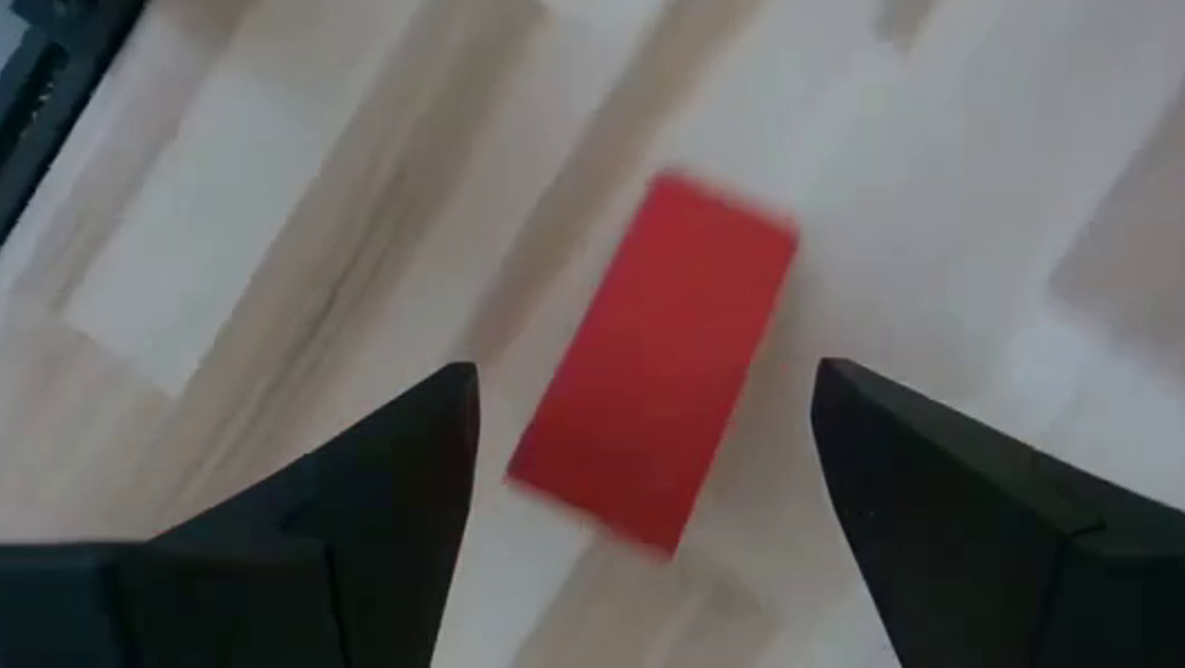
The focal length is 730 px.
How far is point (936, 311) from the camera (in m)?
0.132
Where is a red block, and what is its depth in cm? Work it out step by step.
Position in the image: (721, 278)
Edges: (583, 323), (737, 393)
Size in the image = √((737 − 583)² + (393 − 323)²) = 169 px
True size ≈ 2.9 cm
Depth = focal length × true size / size in the image = 730 × 2.9 / 169 = 12.5 cm
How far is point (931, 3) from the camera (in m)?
0.136
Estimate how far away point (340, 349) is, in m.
0.143
